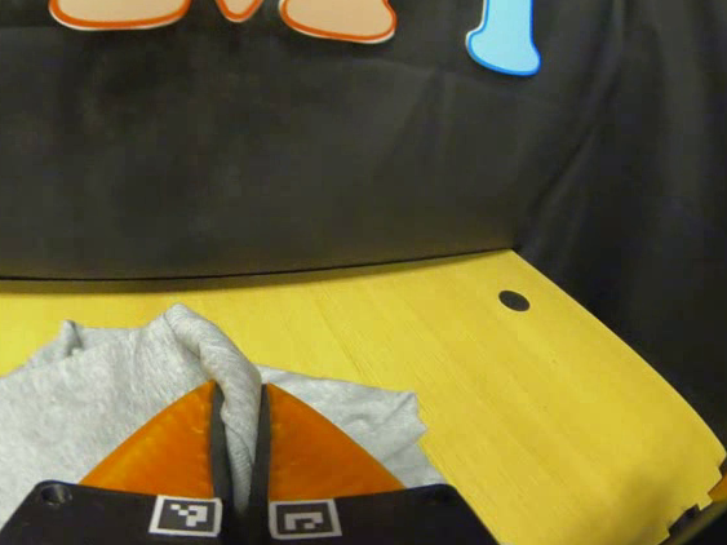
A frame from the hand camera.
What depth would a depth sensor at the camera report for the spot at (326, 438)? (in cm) The spot at (326, 438) is at a depth of 11.3 cm.
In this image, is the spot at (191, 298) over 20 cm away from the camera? yep
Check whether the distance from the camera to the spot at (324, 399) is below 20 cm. nope
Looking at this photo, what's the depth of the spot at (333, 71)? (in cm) The spot at (333, 71) appears at a camera distance of 35.4 cm.
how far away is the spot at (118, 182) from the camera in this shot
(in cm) The range from the camera to the spot at (118, 182) is 32.8 cm.
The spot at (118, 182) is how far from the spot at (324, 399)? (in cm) From the spot at (324, 399) to the spot at (118, 182) it is 29.9 cm.
